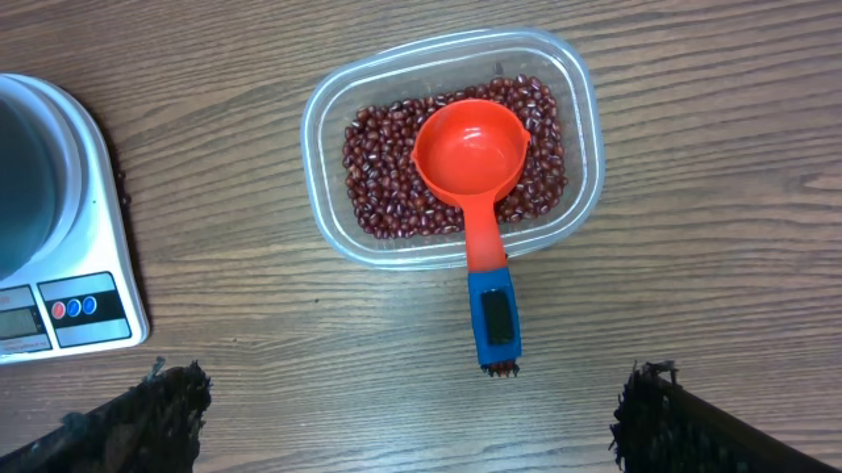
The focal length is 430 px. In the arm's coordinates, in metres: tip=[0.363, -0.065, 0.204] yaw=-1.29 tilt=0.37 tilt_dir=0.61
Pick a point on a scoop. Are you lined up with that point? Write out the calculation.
Scoop: pixel (471, 142)
Where the gripper would land: (455, 261)
Gap right in the picture ≈ 0.010 m
Gap up in the picture ≈ 0.079 m
Picture right, in the arm's axes = (cos(yaw), sin(yaw)) = (cos(-1.29), sin(-1.29)) = (0.277, -0.961)
Picture up, in the arm's axes = (-sin(yaw), cos(yaw)) = (0.961, 0.277)
Move = gap right × picture right + gap up × picture up = 0.010 × (0.277, -0.961) + 0.079 × (0.961, 0.277) = (0.079, 0.012) m
Target = tip + move = (0.363, -0.065) + (0.079, 0.012) = (0.442, -0.053) m
Length of the move = √(0.079² + 0.012²) = 0.080 m
Lined up (within 0.02 m)? 0.080 ≥ 0.02, so no
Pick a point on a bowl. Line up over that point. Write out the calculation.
Bowl: pixel (440, 65)
Where the gripper would land: (455, 261)
Gap right in the picture ≈ -0.008 m
Gap up in the picture ≈ 0.118 m
Picture right, in the arm's axes = (cos(yaw), sin(yaw)) = (cos(-1.29), sin(-1.29)) = (0.277, -0.961)
Picture up, in the arm's axes = (-sin(yaw), cos(yaw)) = (0.961, 0.277)
Move = gap right × picture right + gap up × picture up = -0.008 × (0.277, -0.961) + 0.118 × (0.961, 0.277) = (0.111, 0.040) m
Target = tip + move = (0.363, -0.065) + (0.111, 0.040) = (0.474, -0.025) m
Length of the move = √(0.111² + 0.040²) = 0.118 m
Lined up before the move (within 0.02 m)? 0.118 ≥ 0.02, so no
